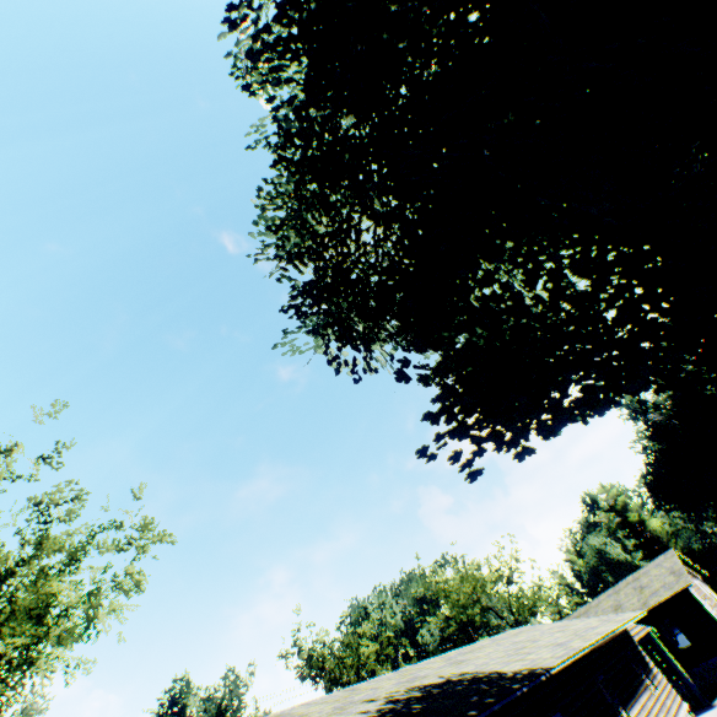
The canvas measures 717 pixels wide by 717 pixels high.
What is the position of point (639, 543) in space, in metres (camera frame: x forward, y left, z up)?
(72.65, -52.59, -34.56)

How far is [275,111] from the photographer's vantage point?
1196cm

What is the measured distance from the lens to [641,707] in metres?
14.8

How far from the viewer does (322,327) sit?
16326 millimetres

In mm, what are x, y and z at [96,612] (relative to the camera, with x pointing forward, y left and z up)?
(16277, 11077, -10717)

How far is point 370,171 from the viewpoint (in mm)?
14730

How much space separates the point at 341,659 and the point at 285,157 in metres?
59.7

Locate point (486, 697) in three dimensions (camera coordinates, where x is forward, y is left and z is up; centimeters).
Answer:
(852, -286, -755)

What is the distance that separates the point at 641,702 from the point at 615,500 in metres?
77.2

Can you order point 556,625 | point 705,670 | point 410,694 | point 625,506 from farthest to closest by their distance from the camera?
1. point 625,506
2. point 705,670
3. point 556,625
4. point 410,694

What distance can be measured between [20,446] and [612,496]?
306 ft

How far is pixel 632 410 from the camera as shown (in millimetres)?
71665

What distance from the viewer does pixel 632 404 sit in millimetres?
72511

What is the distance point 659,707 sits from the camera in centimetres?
1576

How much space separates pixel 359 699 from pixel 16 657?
16578mm

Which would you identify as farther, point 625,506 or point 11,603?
point 625,506

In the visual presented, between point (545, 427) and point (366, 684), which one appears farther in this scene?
point (366, 684)

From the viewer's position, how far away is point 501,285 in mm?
10763

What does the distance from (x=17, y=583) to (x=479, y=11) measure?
24.8 metres

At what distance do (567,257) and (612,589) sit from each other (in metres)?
30.8

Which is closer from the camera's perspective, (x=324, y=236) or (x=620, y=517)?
(x=324, y=236)

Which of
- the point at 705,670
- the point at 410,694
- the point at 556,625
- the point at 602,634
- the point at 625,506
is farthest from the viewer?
the point at 625,506

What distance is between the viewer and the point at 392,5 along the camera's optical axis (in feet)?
38.2
